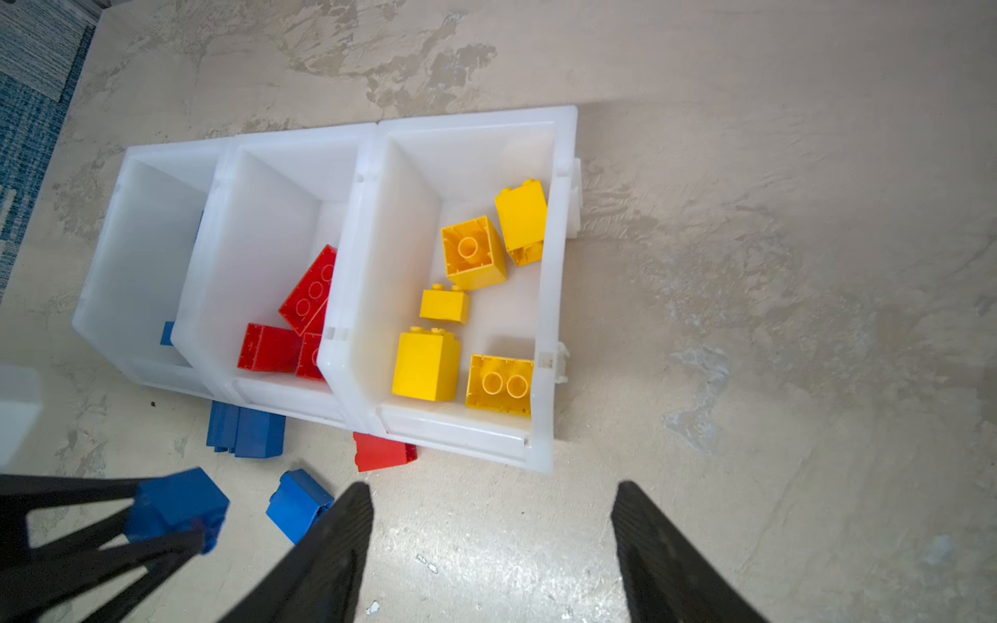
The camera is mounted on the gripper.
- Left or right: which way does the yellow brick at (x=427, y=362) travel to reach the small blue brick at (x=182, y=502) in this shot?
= left
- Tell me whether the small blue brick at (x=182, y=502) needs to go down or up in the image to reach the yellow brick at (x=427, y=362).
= up
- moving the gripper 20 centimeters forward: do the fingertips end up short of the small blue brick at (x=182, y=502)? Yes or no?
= no
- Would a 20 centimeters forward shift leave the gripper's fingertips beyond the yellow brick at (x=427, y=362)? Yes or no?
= yes
